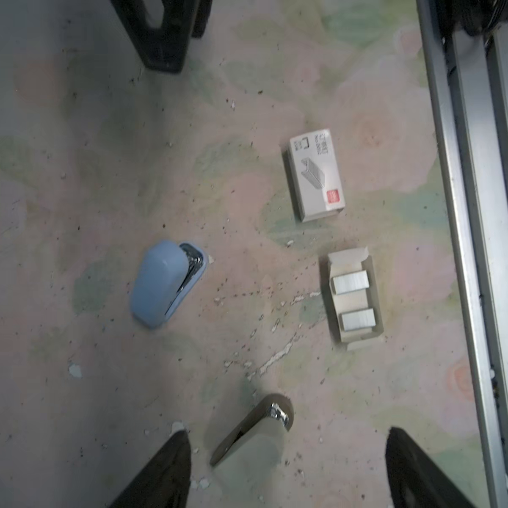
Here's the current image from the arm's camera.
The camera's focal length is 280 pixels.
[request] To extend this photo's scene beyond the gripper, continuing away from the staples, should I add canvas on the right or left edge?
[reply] left
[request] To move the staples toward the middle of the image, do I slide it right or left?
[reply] left
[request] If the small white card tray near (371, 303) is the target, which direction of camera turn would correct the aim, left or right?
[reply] right
